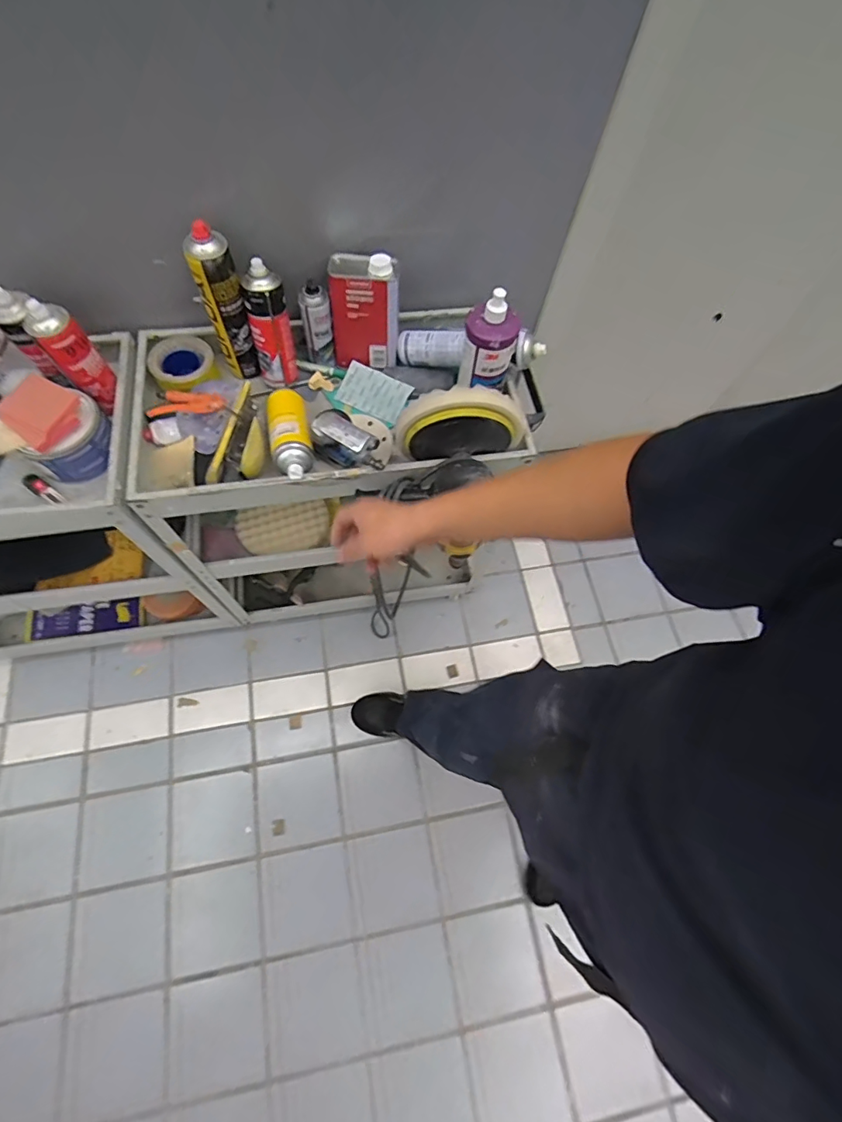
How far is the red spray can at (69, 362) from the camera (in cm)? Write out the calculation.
Edge pixels: (27, 301), (114, 407)
Real size ≈ 21.4 cm
Size in the image = sqrt((114 - 27)^2 + (407 - 301)^2) = 137 px
Focal length ≈ 480 px
Depth = focal length * real size / size in the image = 480 * 21.4 / 137 = 75.0 cm
